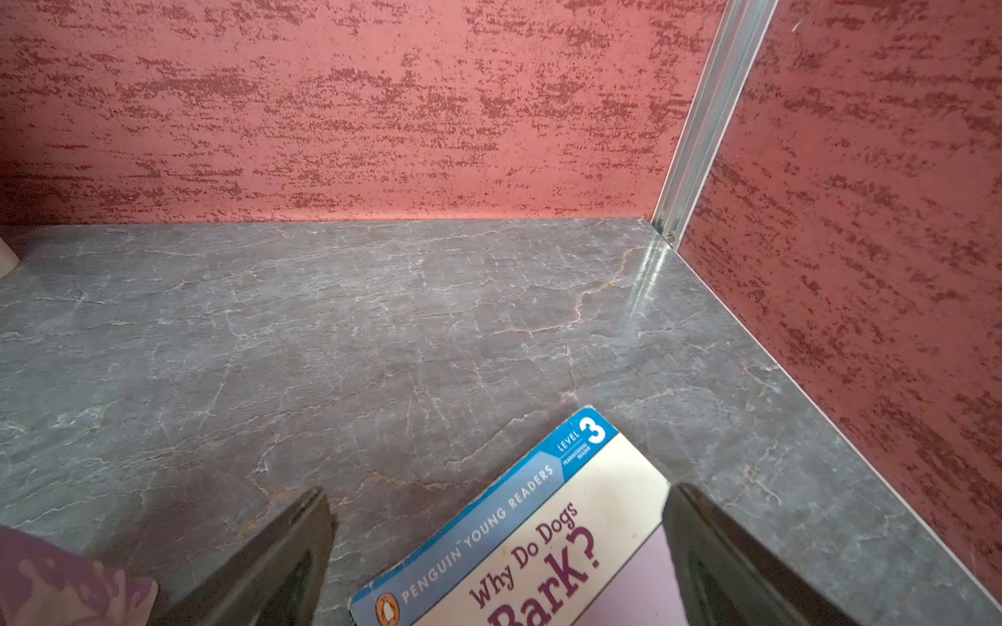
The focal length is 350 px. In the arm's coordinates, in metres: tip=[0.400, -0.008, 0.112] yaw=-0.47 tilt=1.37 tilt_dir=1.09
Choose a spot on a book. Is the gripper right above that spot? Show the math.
Book: at (551, 553)
Spot straight below the gripper: (490, 613)
Gap right in the image ≈ 0.028 m
Gap up in the image ≈ 0.021 m
Image right, in the arm's axes = (cos(yaw), sin(yaw)) = (cos(-0.47), sin(-0.47)) = (0.892, -0.453)
Image up, in the arm's axes = (-sin(yaw), cos(yaw)) = (0.453, 0.892)
Move = gap right × image right + gap up × image up = 0.028 × (0.892, -0.453) + 0.021 × (0.453, 0.892) = (0.034, 0.006) m
Target = tip + move = (0.400, -0.008) + (0.034, 0.006) = (0.434, -0.002) m
Distance to move = √(0.034² + 0.006²) = 0.035 m
Lined up (within 0.02 m)? 0.035 ≥ 0.02, so no
